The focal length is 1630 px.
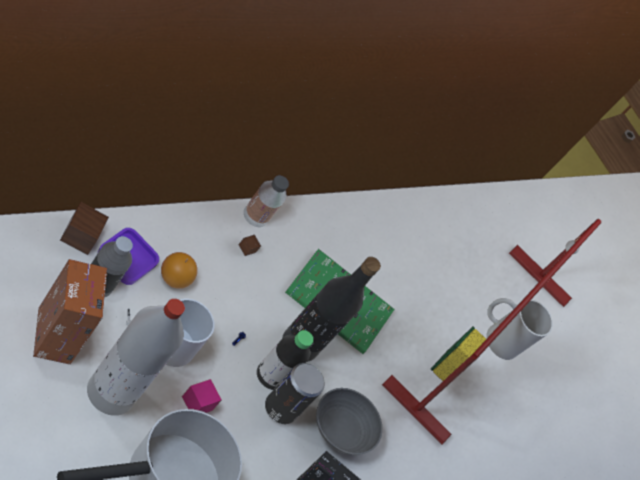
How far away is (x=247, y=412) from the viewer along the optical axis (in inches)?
114.97

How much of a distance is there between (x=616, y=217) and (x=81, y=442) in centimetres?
142.2

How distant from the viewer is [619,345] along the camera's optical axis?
3.41 m

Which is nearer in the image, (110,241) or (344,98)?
(110,241)

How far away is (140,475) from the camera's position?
270.4cm

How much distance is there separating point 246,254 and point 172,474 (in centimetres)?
49.8

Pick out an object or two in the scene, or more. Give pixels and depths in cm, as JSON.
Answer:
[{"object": "cube", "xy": [84, 228], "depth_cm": 290.2}, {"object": "box", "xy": [70, 312], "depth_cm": 266.9}]

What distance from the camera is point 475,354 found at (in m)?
2.91

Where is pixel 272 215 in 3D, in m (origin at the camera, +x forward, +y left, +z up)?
(3.129, 0.091, 0.047)

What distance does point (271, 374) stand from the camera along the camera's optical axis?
2.93 metres

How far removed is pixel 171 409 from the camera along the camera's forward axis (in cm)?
285.4

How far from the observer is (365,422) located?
9.866 ft

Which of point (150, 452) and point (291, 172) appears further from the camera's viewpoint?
point (291, 172)

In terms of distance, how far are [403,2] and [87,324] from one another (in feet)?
3.10

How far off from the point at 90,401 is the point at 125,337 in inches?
7.79

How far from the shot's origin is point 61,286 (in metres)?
2.72

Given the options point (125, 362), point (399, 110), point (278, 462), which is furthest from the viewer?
point (399, 110)

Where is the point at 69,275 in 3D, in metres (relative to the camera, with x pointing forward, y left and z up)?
(2.698, 0.414, -0.059)
